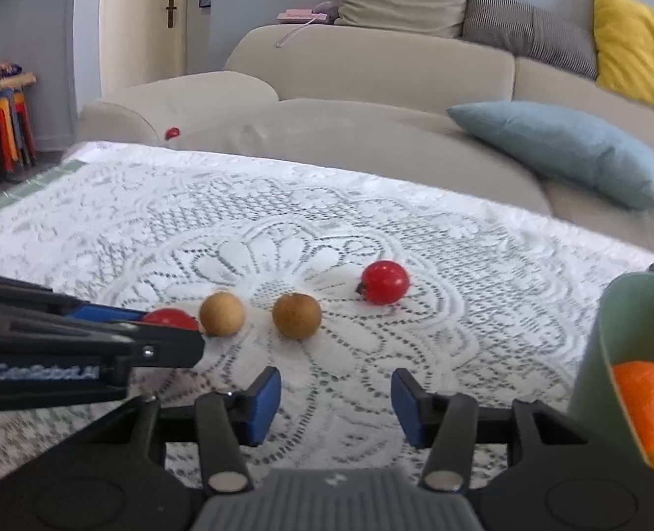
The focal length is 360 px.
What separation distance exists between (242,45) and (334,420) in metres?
1.379

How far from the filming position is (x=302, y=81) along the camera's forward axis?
1.131 meters

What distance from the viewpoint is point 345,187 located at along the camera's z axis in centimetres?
42.5

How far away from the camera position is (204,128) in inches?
27.91

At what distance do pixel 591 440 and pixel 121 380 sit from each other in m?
0.126

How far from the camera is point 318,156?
535 millimetres

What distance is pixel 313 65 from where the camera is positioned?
43.61 inches

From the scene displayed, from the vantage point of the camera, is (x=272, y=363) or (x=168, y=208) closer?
(x=272, y=363)

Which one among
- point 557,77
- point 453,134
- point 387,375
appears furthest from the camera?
point 557,77

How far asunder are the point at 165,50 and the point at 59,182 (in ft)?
8.601

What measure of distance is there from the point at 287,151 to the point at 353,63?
722 millimetres

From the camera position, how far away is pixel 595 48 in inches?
33.16

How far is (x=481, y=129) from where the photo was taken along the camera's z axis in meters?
0.633

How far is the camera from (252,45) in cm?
114.9

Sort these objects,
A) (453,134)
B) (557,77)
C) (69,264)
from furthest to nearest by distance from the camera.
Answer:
1. (557,77)
2. (453,134)
3. (69,264)

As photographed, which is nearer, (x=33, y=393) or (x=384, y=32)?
(x=33, y=393)

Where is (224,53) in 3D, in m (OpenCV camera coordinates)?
(-0.452, -0.935, 1.378)

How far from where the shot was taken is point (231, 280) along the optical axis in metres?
0.256

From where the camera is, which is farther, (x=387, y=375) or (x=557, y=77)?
(x=557, y=77)

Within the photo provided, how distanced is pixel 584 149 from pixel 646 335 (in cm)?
49.4

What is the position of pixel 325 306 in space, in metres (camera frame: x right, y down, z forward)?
(-0.001, 0.027, 0.240)

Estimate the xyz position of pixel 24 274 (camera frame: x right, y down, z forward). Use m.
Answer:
(-0.273, 0.003, 0.248)

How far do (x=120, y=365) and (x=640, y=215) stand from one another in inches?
28.86
